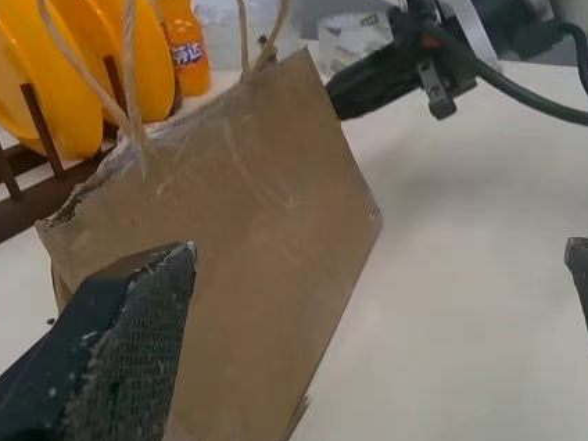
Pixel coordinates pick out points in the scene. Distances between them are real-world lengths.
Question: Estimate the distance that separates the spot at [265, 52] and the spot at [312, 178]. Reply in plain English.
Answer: About 0.069 m.

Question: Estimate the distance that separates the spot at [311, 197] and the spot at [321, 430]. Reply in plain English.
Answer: About 0.115 m.

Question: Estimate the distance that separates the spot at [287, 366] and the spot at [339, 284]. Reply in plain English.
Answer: About 0.065 m.

